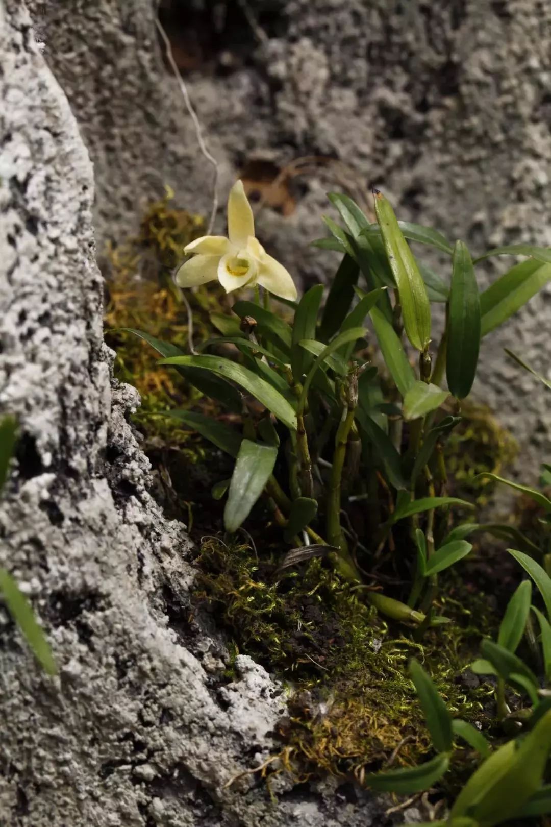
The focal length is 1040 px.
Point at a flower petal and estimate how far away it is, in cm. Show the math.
Location: (240, 216)
Opposite edges: (237, 181), (241, 246)
Size in the image = √((241 - 237)² + (246 - 181)²) = 65 px
Real size ≈ 1.9 cm
Distance from the camera = focal length × real size / size in the image = 1040 × 1.9 / 65 = 30.4 cm
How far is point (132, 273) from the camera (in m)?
0.40
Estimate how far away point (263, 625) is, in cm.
29.6
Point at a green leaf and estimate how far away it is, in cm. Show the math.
Location: (405, 276)
Opposite edges: (380, 193), (425, 347)
Size in the image = √((425 - 380)² + (347 - 193)²) = 160 px
Real size ≈ 4.8 cm
Distance from the camera = focal length × real size / size in the image = 1040 × 4.8 / 160 = 31.2 cm
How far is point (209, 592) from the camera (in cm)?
29.9
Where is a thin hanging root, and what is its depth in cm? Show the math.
Location: (195, 121)
Opposite edges: (157, 17), (211, 233)
Size in the image = √((211 - 157)² + (233 - 17)²) = 223 px
Real size ≈ 8.2 cm
Distance from the camera = focal length × real size / size in the image = 1040 × 8.2 / 223 = 38.2 cm
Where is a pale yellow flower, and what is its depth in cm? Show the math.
Location: (235, 256)
Opposite edges: (197, 238), (296, 288)
Size in the image = √((296 - 197)² + (288 - 238)²) = 111 px
Real size ≈ 3.3 cm
Distance from the camera = focal length × real size / size in the image = 1040 × 3.3 / 111 = 30.9 cm
